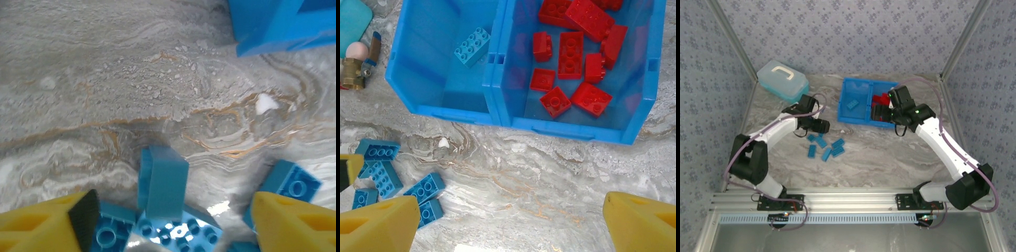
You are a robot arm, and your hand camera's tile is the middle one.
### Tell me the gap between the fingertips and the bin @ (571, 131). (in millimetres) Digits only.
167

